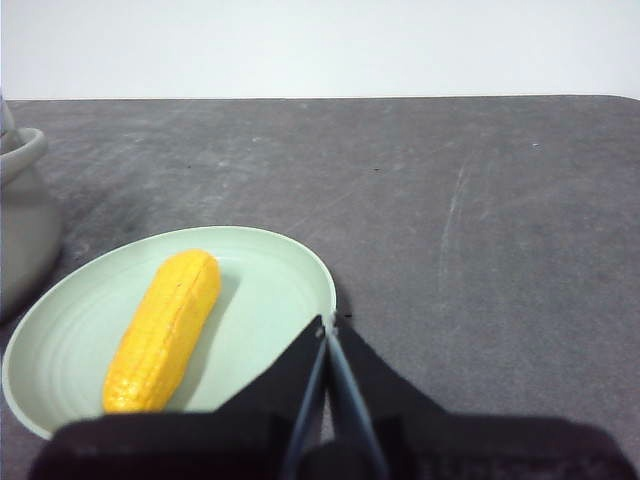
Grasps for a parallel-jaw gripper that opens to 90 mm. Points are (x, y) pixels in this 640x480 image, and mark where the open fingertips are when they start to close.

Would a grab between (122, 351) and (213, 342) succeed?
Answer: Yes

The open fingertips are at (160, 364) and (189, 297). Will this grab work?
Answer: No

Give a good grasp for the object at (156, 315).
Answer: [[116, 326], [239, 317]]

